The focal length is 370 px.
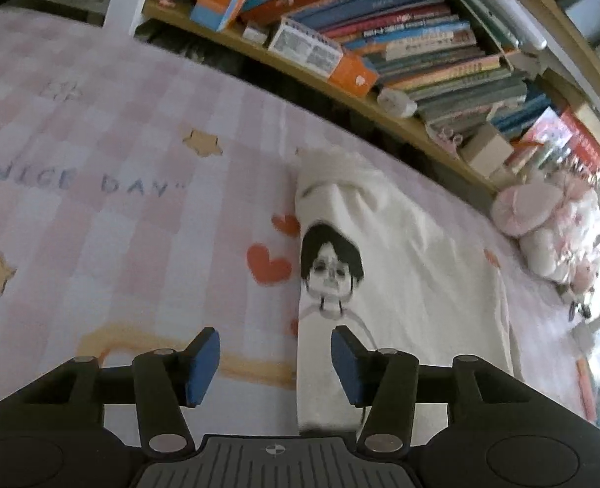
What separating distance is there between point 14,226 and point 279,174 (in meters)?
0.223

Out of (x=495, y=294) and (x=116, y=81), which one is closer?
(x=116, y=81)

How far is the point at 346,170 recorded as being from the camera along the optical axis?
0.313 m

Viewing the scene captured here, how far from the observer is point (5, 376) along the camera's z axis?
0.406ft

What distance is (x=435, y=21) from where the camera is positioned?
417 millimetres

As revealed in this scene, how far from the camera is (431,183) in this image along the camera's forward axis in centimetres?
50.4

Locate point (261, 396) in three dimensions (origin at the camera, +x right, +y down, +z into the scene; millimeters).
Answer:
(-21, 85, 192)

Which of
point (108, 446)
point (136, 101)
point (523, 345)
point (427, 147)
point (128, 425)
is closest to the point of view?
point (108, 446)

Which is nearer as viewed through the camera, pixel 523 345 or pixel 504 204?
pixel 523 345

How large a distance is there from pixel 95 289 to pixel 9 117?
169mm

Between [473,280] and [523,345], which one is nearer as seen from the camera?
[473,280]

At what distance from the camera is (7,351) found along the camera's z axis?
0.131 metres

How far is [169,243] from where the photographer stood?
22.3 cm

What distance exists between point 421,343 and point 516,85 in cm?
48.3

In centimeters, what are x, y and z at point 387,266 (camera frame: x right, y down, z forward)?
(6.8, 1.8, 28.2)

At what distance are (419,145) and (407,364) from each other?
1.523 feet

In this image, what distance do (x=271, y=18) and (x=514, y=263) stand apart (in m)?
0.506

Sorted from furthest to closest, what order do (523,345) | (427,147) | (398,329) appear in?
1. (427,147)
2. (523,345)
3. (398,329)

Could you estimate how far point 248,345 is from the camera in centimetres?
20.8

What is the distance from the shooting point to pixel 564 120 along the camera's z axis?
1.701ft

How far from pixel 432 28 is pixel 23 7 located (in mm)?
561

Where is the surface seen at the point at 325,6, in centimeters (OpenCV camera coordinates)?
(3.9, -31.7, 41.9)

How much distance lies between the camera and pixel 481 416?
0.210 feet
